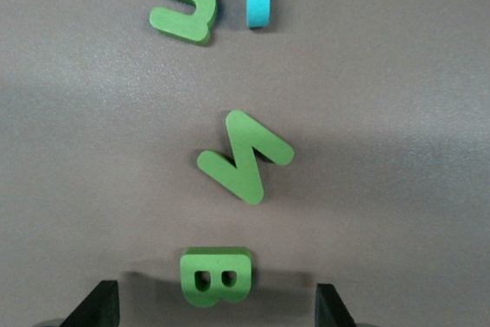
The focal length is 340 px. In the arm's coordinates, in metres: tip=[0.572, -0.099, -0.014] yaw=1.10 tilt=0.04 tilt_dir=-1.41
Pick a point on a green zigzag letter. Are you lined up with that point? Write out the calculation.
Green zigzag letter: pixel (245, 166)
Spot straight below the gripper: (217, 299)
Error right in the image ≈ 0.014 m
Error up in the image ≈ 0.067 m
Image right, in the arm's axes = (cos(yaw), sin(yaw)) = (cos(1.10), sin(1.10)) = (0.454, 0.891)
Image up, in the arm's axes = (-sin(yaw), cos(yaw)) = (-0.891, 0.454)
Move = error right × image right + error up × image up = 0.014 × (0.454, 0.891) + 0.067 × (-0.891, 0.454) = (-0.053, 0.043) m
Goal = tip + move = (0.572, -0.099) + (-0.053, 0.043) = (0.519, -0.056) m
Distance to move = √((-0.053)² + 0.043²) = 0.068 m
Lined up (within 0.02 m)? 0.068 ≥ 0.02, so no
